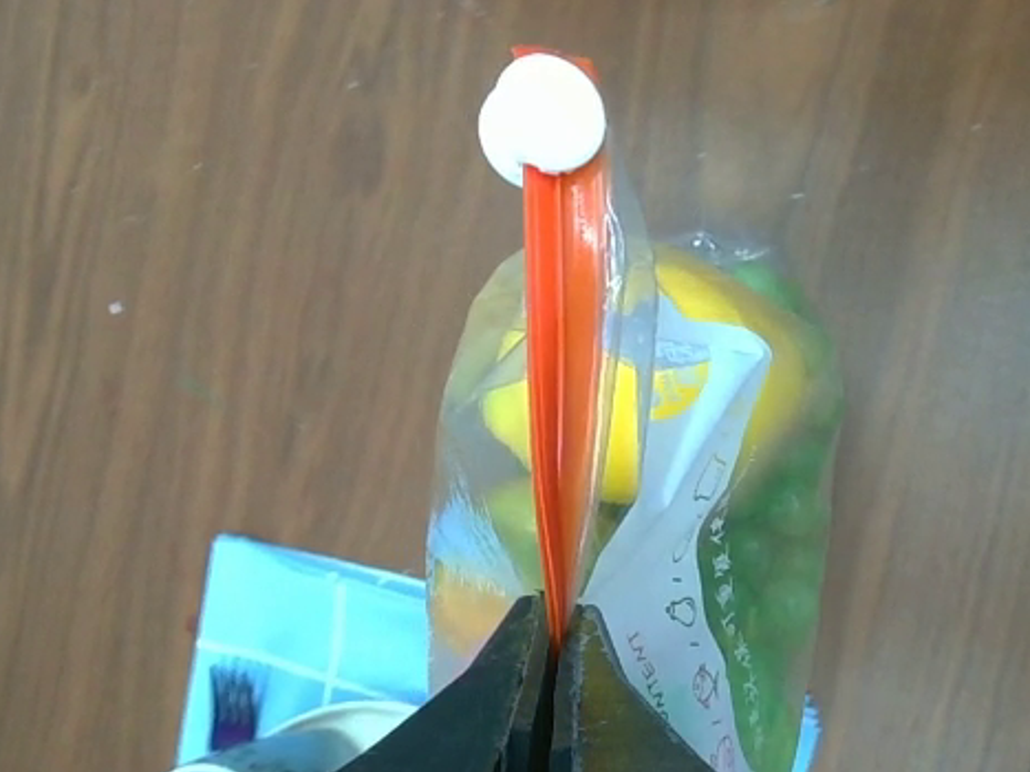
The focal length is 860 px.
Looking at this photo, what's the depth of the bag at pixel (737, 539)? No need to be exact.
About 19 cm

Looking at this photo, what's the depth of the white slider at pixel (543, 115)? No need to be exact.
About 12 cm

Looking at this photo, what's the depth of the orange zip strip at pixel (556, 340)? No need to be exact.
About 12 cm

